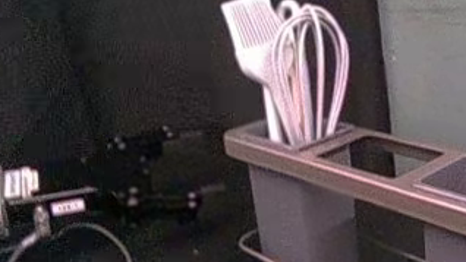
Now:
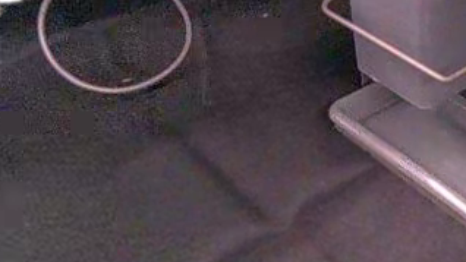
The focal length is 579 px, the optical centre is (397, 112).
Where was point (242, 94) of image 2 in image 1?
out of view
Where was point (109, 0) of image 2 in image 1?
[56, 248]
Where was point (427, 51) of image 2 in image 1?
out of view
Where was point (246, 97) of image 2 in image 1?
out of view
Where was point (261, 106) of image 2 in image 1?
out of view
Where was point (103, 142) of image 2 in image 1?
out of view
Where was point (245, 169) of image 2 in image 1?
out of view
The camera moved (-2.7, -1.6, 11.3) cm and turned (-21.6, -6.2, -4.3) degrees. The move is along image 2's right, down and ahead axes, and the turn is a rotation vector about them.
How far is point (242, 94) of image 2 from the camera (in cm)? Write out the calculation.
In image 1: out of view, so can't triangulate
Depth ~ 37.8 cm
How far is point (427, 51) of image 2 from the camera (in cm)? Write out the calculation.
In image 1: out of view, so can't triangulate
Depth ~ 27.6 cm
